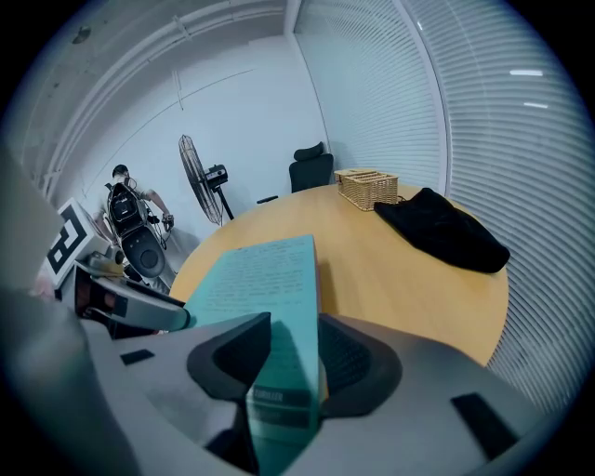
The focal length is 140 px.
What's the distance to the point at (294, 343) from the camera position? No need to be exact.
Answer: 7 centimeters
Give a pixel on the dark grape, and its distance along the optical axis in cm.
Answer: dark grape not visible
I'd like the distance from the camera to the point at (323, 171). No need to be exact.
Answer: 121 centimeters
